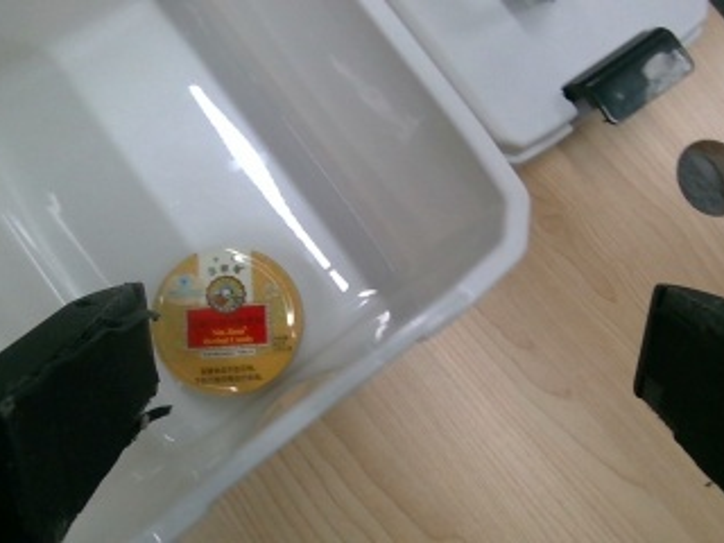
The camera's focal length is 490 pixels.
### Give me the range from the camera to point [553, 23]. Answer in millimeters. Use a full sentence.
Measured from the camera, point [553, 23] is 278 mm away.

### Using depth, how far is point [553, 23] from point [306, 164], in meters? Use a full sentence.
A string stretched from point [553, 23] to point [306, 164] would measure 0.161 m.

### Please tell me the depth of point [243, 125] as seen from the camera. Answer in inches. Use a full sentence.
In camera coordinates, point [243, 125] has a depth of 10.6 in.

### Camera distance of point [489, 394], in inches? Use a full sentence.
Point [489, 394] has a depth from the camera of 10.5 in.

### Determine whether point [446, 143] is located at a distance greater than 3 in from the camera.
yep

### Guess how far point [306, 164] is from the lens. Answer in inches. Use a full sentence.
In this image, the depth of point [306, 164] is roughly 10.6 in.

